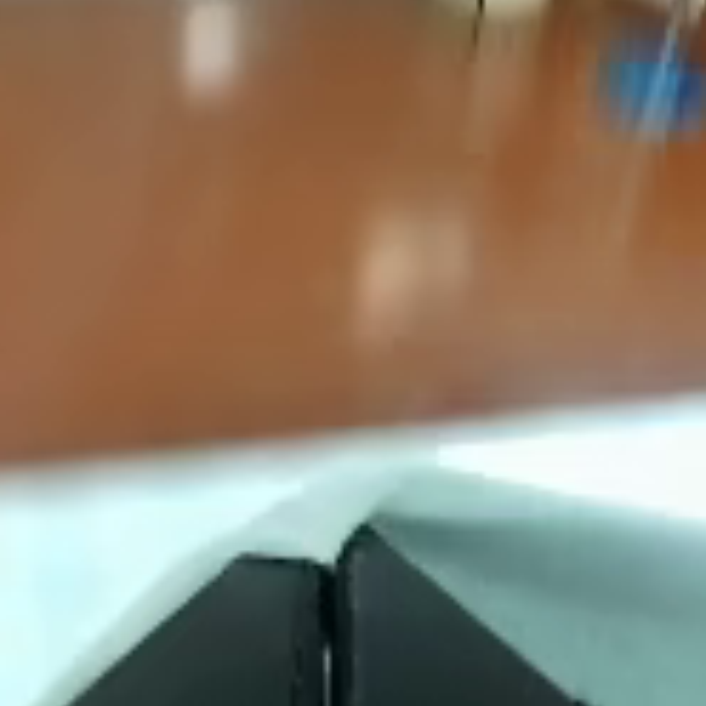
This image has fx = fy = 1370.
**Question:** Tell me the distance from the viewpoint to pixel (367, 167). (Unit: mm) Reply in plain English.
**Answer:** 1083 mm.

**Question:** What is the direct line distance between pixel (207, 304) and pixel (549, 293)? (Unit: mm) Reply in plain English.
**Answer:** Just about 249 mm.

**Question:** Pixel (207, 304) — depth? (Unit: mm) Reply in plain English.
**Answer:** It's about 961 mm away.

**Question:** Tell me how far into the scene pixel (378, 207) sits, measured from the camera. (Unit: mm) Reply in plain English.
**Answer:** Estimated at 1051 mm.

